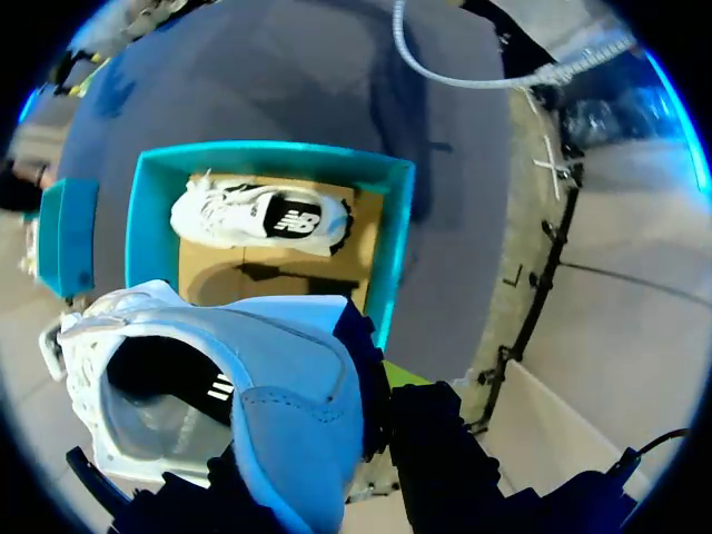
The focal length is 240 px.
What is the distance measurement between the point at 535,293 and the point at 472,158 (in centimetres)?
136.3

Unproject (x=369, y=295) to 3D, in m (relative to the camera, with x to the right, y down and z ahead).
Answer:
(0.023, 0.034, 0.347)

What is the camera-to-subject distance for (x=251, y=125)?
0.328m

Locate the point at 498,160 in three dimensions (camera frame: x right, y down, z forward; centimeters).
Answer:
(27.6, -21.3, 35.1)

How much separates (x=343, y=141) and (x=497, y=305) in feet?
4.314

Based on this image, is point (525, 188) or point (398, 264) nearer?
point (398, 264)

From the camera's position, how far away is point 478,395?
4.305ft

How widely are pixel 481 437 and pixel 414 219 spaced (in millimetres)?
1863

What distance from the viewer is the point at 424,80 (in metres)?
0.323

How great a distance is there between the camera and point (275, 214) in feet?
1.005

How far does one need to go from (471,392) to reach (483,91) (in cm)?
162.7

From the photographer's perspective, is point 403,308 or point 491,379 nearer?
point 403,308

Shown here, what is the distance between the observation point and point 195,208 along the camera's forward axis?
26.8 cm

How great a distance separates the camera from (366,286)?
0.371 m

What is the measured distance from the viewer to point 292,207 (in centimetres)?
30.8

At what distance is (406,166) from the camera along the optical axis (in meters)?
0.218

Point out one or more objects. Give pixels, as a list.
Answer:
- box (384, 256)

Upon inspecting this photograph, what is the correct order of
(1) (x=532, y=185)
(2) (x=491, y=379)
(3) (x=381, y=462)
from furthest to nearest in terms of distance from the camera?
(3) (x=381, y=462) → (2) (x=491, y=379) → (1) (x=532, y=185)
